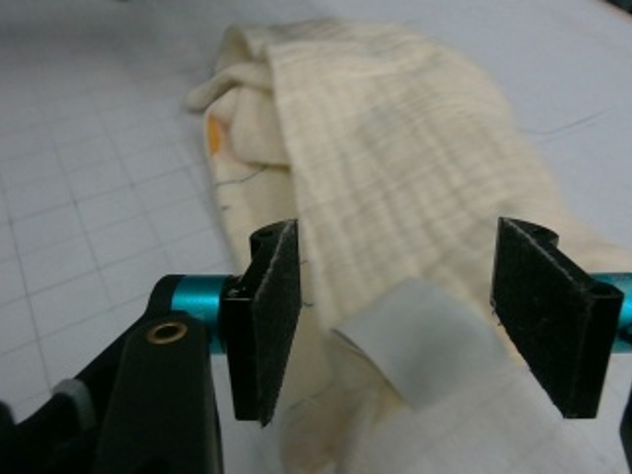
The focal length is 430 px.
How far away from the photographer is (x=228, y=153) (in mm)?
212

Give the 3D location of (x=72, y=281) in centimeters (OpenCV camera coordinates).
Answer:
(-9.1, 1.7, 16.8)

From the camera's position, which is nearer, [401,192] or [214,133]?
[401,192]

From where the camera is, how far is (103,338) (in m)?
0.155

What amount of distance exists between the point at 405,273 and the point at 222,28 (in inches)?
8.62

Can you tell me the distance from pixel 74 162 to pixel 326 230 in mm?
123

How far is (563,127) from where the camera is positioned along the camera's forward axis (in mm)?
248

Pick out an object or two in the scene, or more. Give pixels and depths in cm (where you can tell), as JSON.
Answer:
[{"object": "small white tag", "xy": [419, 346]}, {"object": "cloth", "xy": [380, 168], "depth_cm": 20.0}]

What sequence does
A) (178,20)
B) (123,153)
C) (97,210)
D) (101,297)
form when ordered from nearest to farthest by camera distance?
(101,297) < (97,210) < (123,153) < (178,20)

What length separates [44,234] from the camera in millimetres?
181

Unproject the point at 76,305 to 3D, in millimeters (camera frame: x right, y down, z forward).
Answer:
(-86, 25, 162)

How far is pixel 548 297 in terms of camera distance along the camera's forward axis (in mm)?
76

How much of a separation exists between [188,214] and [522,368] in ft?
0.489

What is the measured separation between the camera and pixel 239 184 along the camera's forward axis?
203mm

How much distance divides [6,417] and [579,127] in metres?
0.292

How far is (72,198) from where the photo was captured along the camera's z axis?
194 mm

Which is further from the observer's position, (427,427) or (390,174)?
(390,174)

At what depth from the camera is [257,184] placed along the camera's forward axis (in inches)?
7.97
